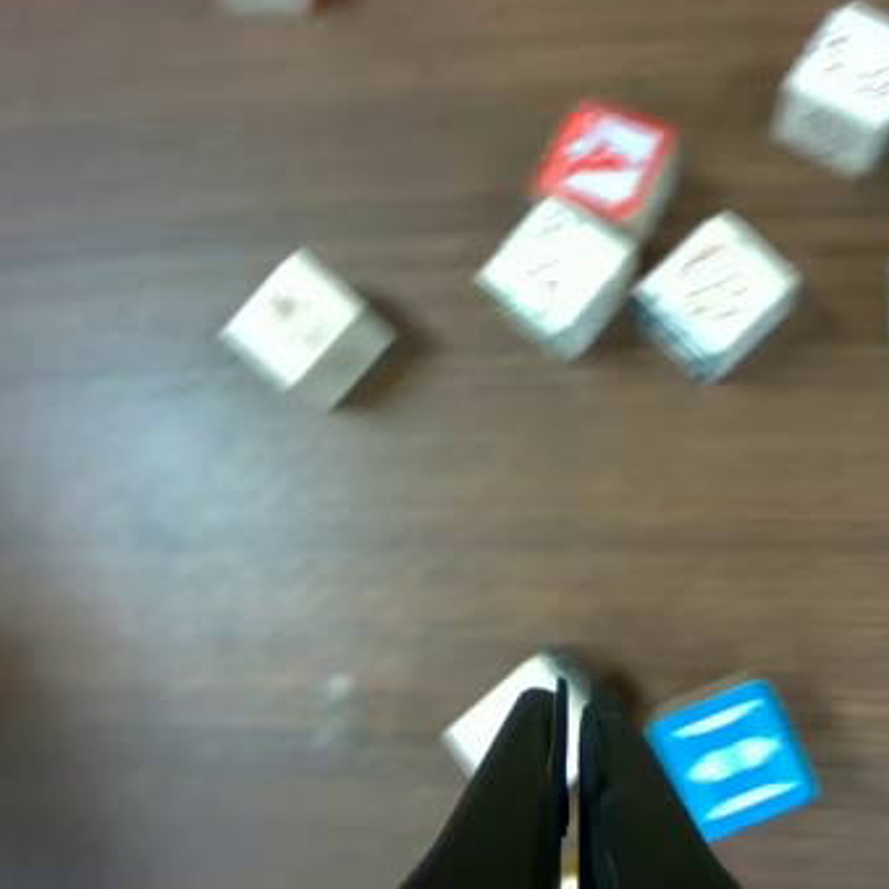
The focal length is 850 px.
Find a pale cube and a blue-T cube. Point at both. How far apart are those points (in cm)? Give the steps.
Pale cube: pixel (308, 334), depth ≈ 23.9 cm
Blue-T cube: pixel (732, 759), depth ≈ 20.2 cm
Offset across the image ≈ 15.4 cm
Depth offset = 23.9 - 20.2 = 3.7 cm
Distance = √(offset across the image² + depth offset²) = √(15.4² + 3.7²) = 15.8 cm
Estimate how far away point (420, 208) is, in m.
0.275
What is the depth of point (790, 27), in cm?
27.2
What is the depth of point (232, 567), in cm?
25.8
